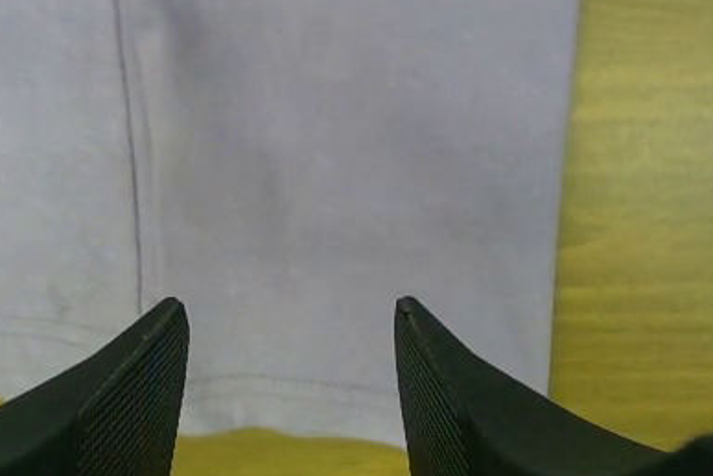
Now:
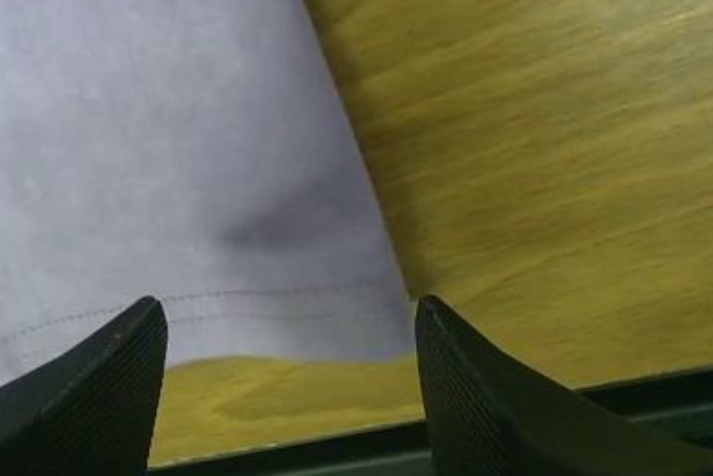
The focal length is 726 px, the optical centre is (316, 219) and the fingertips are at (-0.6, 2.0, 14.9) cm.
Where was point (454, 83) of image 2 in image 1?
[626, 309]
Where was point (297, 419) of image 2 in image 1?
out of view
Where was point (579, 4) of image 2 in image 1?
out of view
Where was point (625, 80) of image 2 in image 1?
out of view
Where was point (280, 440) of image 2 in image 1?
out of view
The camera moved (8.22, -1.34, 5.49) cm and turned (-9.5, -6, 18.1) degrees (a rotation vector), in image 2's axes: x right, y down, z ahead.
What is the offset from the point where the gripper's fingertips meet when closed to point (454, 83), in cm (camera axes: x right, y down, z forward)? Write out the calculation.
In image 1: (626, 309)
Lens distortion: small
Without the rotation = (626, 309) rotated by (9.5, 6, -18.1) degrees = (715, 73)
Parallax in x = 715 - 454 = 261 px
Pixels from centre = 715 - 316 = 399 px
Depth = (focal length · move right - pixels from centre · move ahead) / parallax = (726 · 8.22 - 399 · 5.49) / 261 = (5967.72 - 2190.51) / 261 = 3777.21 / 261 = 14.5 cm
Right of the camera = (x - centre x) · depth / focal length = (454 - 316) · 14.5 / 726 = 2.8 cm
Down from the camera = (y - centre y) · depth / focal length = (83 - 219) · 14.5 / 726 = -2.7 cm
From the fingertips = (right, down, depth) - fingertips = (2.8, -2.7, 14.5) - (-0.6, 2.0, 14.9) = (3.4, -4.7, -0.4) cm
If I closed now, would that point be between the fingertips? no
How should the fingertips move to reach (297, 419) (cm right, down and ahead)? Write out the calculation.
In image 1: out of view, so can't triangulate
Depth by eye ≈ 20.2 cm
Right of the camera = (x - centre x) · depth / focal length = (297 - 316) · 20.2 / 726 = -0.5 cm
Down from the camera = (y - centre y) · depth / focal length = (419 - 219) · 20.2 / 726 = 5.6 cm
From the fingertips = (right, down, depth) - fingertips = (-0.5, 5.6, 20.2) - (-0.6, 2.0, 14.9) = (0.1, 3.6, 5.3) cm
If I closed now, would that point be between the fingertips? no
